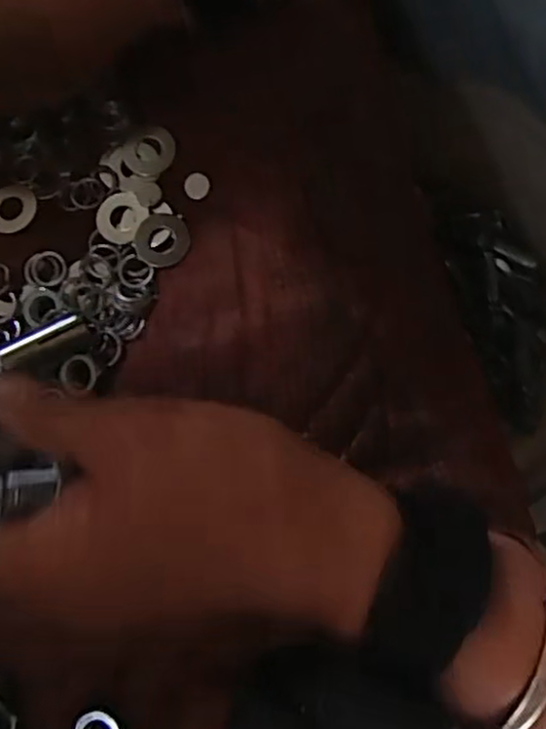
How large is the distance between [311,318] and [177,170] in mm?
81

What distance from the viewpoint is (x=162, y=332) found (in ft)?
0.84

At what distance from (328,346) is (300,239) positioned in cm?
4.2

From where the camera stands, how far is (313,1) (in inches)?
11.36

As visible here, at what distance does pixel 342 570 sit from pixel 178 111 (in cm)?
18.4

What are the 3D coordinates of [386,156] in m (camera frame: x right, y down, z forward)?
(0.051, -0.093, 0.302)

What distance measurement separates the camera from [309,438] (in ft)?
0.81

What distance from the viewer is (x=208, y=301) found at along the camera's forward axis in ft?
0.84

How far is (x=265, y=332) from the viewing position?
0.25m

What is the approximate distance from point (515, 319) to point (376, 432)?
25.2 centimetres

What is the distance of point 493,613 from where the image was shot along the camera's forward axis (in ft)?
0.60

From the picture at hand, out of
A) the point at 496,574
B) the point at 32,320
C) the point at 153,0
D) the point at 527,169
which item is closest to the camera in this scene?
the point at 496,574

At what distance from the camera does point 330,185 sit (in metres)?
0.27

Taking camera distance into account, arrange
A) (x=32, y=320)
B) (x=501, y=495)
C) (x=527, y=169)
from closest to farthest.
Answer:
1. (x=32, y=320)
2. (x=501, y=495)
3. (x=527, y=169)

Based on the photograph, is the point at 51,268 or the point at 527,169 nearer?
the point at 51,268

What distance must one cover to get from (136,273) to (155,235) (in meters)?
0.02

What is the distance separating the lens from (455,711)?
0.18m

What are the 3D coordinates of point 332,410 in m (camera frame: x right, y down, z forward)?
(0.021, 0.016, 0.251)

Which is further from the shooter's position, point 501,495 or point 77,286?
point 501,495

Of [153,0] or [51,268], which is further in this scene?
[51,268]

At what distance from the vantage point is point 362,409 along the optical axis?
0.843 ft

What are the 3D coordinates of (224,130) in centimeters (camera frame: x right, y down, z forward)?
(-1.9, -9.3, 26.7)

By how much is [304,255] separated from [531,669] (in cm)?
15.0
